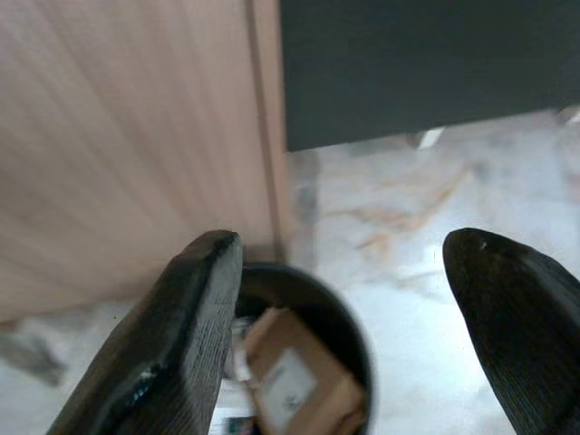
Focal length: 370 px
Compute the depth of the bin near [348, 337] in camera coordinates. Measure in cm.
47.9 centimeters
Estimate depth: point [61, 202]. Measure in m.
0.313 meters
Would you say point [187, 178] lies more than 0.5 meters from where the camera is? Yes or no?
no
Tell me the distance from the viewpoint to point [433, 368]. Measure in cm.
70.3 centimeters
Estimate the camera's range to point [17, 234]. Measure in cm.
35.3 centimeters
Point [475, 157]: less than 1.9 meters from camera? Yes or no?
yes
